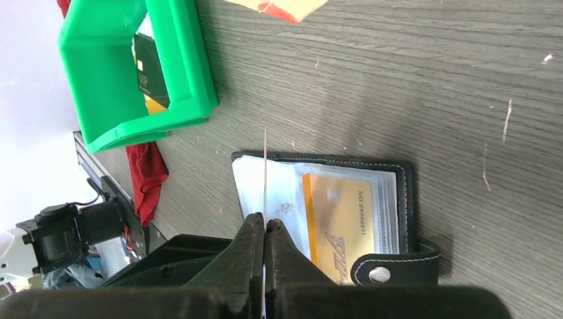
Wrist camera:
- pixel column 3, row 23 camera distance (cm): 64
- pixel column 301, row 101 camera depth (cm): 23
- dist pixel column 125, row 223 to pixel column 3, row 23 (cm): 42
- distance from pixel column 301, row 101 to pixel column 540, row 246 (cm): 14
